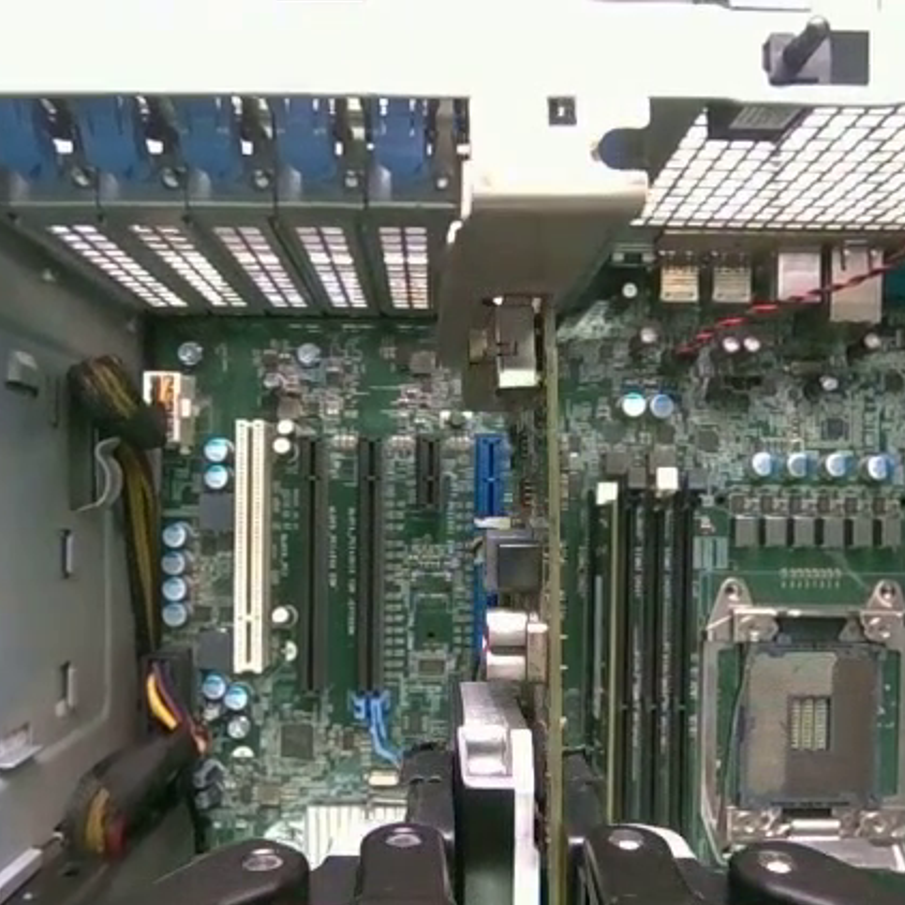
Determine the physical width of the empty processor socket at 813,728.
1.9 inches

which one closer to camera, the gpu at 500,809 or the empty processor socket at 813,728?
the gpu

